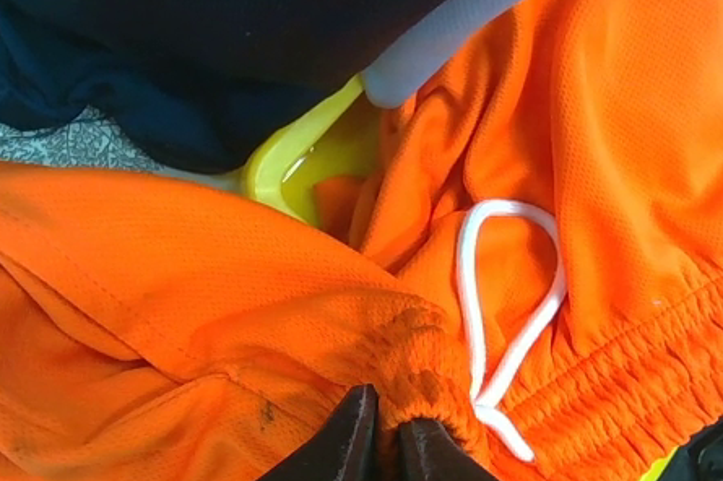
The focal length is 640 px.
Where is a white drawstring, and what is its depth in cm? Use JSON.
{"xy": [486, 397], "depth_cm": 21.8}
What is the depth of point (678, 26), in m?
0.22
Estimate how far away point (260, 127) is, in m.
0.21
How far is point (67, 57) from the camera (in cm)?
21.2
